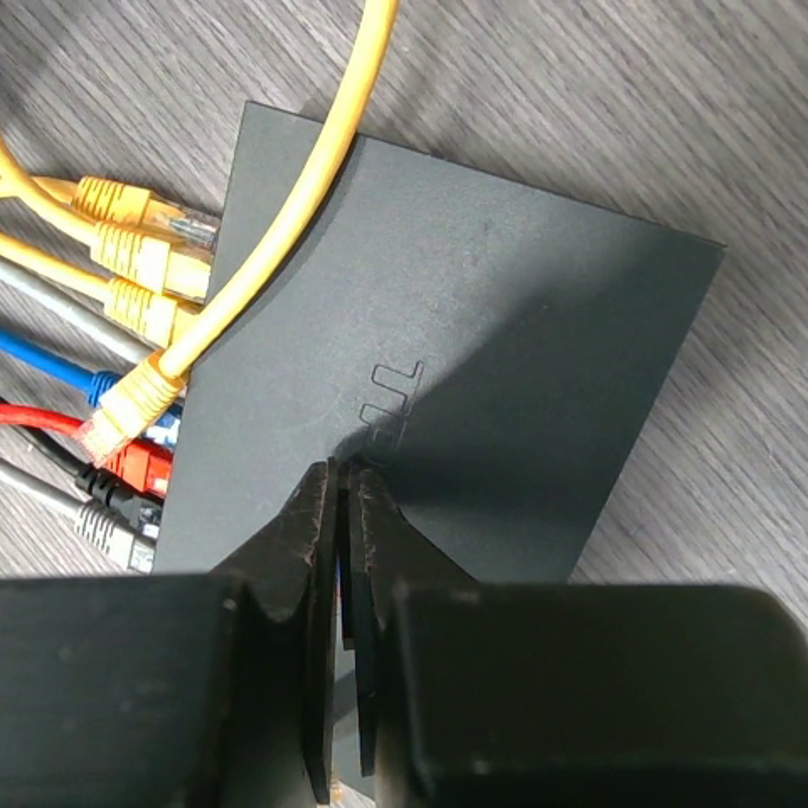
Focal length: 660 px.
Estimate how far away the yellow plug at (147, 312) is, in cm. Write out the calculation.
Actual span ≈ 1.1 cm
Edges: (139, 332), (155, 293)
Span in the image = √((155 − 139)² + (332 − 293)²) = 42 px
Depth = focal length × actual span / span in the image = 660 × 1.1 / 42 = 17.3 cm
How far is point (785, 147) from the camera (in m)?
0.13
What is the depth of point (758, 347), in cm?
13.9
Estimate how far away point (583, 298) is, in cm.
12.5
